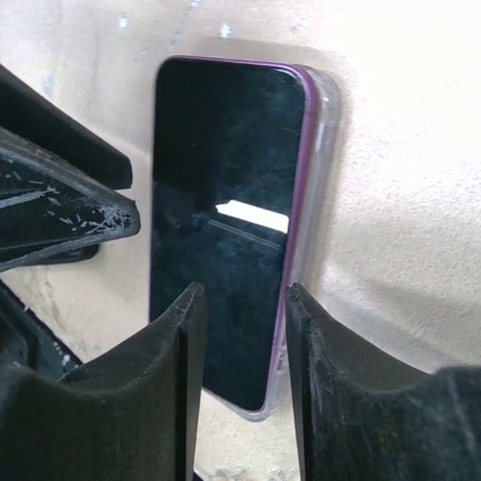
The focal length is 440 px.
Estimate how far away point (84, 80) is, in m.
0.25
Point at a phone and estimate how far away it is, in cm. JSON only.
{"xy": [244, 112], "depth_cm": 15.9}
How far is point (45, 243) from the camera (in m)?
0.16
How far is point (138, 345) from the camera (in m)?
0.09
